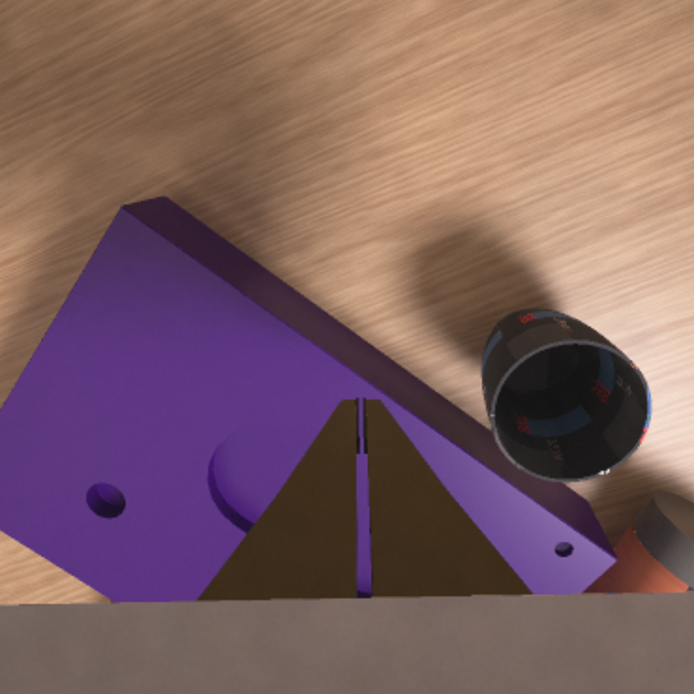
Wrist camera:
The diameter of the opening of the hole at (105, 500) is 0.6 inches.
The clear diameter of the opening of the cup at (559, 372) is 1.8 inches.
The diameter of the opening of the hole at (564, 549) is 0.3 inches.
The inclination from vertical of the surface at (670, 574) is 49 deg.
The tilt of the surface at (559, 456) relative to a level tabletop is 88 deg.
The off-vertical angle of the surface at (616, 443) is 1 deg.
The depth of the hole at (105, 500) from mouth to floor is 0.3 inches.
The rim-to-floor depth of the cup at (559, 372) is 2.1 inches.
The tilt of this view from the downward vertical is 21 deg.
